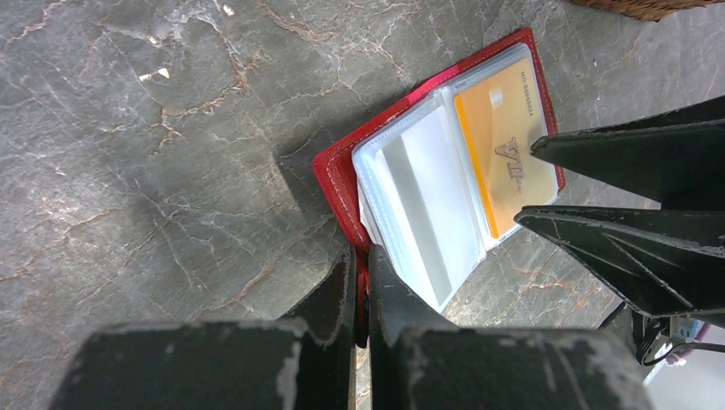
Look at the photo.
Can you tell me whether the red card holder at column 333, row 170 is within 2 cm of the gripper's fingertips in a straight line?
no

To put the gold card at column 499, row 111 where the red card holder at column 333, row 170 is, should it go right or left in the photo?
left

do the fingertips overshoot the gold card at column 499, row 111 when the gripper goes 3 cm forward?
no

